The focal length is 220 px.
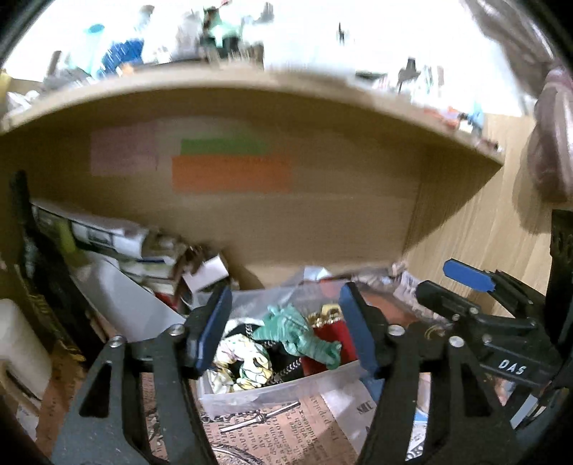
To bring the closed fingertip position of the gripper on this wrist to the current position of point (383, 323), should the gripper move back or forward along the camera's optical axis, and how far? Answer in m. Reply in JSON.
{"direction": "back", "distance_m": 0.053}

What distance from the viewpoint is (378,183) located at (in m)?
0.425

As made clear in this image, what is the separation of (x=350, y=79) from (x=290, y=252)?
346 millimetres

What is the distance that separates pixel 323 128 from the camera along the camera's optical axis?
1.161 ft

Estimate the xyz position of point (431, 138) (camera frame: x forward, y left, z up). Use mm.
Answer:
(241, -203, 130)

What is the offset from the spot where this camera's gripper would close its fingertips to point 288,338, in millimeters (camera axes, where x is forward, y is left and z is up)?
(87, -2, -79)

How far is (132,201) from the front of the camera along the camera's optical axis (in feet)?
1.045

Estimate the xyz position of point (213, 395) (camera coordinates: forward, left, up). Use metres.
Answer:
(0.154, 0.067, -0.151)

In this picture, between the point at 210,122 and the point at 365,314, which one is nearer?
the point at 365,314

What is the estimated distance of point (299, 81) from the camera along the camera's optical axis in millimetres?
130

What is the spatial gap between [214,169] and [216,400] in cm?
32.5

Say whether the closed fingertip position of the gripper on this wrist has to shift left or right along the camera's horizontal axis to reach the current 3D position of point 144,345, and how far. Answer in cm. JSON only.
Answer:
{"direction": "left", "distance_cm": 5.5}

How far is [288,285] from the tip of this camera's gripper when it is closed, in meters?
0.328

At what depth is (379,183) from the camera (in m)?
0.426

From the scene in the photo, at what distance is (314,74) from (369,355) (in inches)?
6.68

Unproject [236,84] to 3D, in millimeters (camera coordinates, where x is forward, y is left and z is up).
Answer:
(126, 35, 102)

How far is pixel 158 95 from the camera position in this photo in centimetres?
13.6

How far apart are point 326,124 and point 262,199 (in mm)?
174

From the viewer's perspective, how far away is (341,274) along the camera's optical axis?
489mm

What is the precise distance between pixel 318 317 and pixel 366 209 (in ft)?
0.868

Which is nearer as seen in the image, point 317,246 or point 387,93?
point 387,93

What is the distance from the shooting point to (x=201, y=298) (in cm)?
27.9

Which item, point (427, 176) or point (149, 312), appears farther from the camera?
point (427, 176)

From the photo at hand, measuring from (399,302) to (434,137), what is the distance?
0.345m

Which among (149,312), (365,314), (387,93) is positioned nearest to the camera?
(365,314)

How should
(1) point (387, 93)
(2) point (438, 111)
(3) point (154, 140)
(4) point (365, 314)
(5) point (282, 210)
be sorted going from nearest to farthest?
(4) point (365, 314)
(1) point (387, 93)
(2) point (438, 111)
(3) point (154, 140)
(5) point (282, 210)

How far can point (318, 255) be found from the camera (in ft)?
1.503
